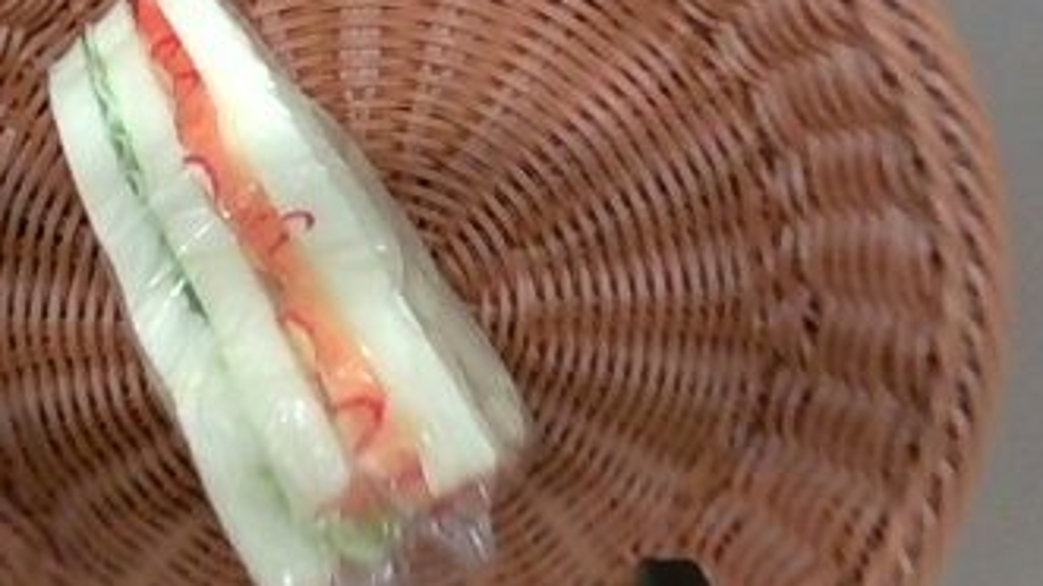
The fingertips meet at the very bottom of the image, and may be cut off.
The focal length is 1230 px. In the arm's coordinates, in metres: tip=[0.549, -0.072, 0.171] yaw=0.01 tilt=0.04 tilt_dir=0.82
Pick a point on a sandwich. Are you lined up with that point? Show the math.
Sandwich: at (269, 294)
Spot straight below the gripper: (294, 456)
Gap right in the image ≈ -0.005 m
Gap up in the image ≈ 0.023 m
Image right, in the arm's axes = (cos(yaw), sin(yaw)) = (cos(0.01), sin(0.01)) = (1.000, 0.010)
Image up, in the arm's axes = (-sin(yaw), cos(yaw)) = (-0.010, 1.000)
Move = gap right × image right + gap up × image up = -0.005 × (1.000, 0.010) + 0.023 × (-0.010, 1.000) = (-0.005, 0.023) m
Goal = tip + move = (0.549, -0.072) + (-0.005, 0.023) = (0.544, -0.049) m
Distance to move = √((-0.005)² + 0.023²) = 0.024 m
Lined up (within 0.02 m)? 0.024 ≥ 0.02, so no
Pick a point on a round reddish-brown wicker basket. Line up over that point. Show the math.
Round reddish-brown wicker basket: at (742, 45)
Spot straight below the gripper: (294, 456)
Gap right in the image ≈ 0.110 m
Gap up in the image ≈ 0.066 m
Image right, in the arm's axes = (cos(yaw), sin(yaw)) = (cos(0.01), sin(0.01)) = (1.000, 0.010)
Image up, in the arm's axes = (-sin(yaw), cos(yaw)) = (-0.010, 1.000)
Move = gap right × image right + gap up × image up = 0.110 × (1.000, 0.010) + 0.066 × (-0.010, 1.000) = (0.109, 0.067) m
Goal = tip + move = (0.549, -0.072) + (0.109, 0.067) = (0.658, -0.005) m
Distance to move = √(0.109² + 0.067²) = 0.128 m
Already lined up (within 0.02 m)? 0.128 ≥ 0.02, so no
